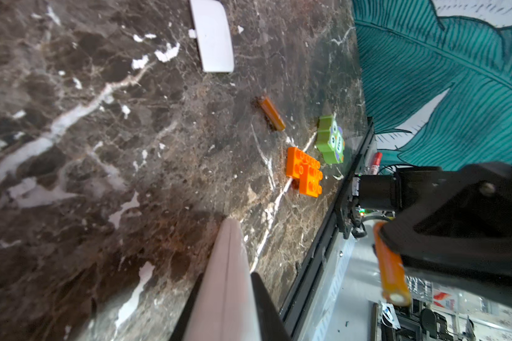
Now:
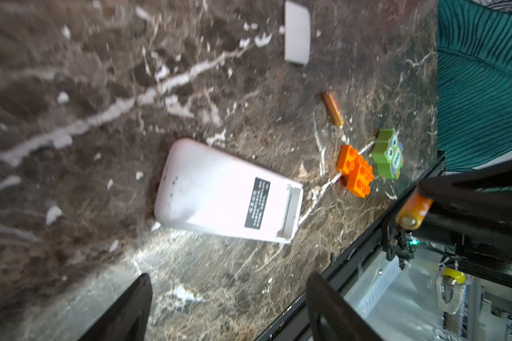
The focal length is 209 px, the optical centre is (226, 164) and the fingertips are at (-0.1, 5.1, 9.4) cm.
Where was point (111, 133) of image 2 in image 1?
out of view
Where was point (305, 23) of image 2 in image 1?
[221, 20]
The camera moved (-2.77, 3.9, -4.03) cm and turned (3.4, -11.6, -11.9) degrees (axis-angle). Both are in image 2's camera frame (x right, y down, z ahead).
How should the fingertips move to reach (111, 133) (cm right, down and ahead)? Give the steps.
Match in image 1: out of view, so can't triangulate
Depth by eye ~ 12.1 cm
Right of the camera = (x - centre x) * depth / focal length = (111 - 226) * 12.1 / 209 = -6.7 cm
Down from the camera = (y - centre y) * depth / focal length = (133 - 164) * 12.1 / 209 = -1.8 cm
Offset = (right, down, depth) - fingertips = (-6.7, -1.8, 12.1) - (-0.1, 5.1, 9.4) = (-6.6, -6.9, 2.7) cm
Between the fingers? no
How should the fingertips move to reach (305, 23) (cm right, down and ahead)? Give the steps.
Match in image 1: (221, 20)
Lens distortion: small, but non-square pixels can throw off triangulation
Depth by eye ~ 20.2 cm
Right of the camera ~ 7.7 cm
Down from the camera ~ -12.8 cm
Offset = (right, down, depth) - fingertips = (7.7, -12.8, 20.2) - (-0.1, 5.1, 9.4) = (7.8, -17.9, 10.8) cm
Between the fingers? no
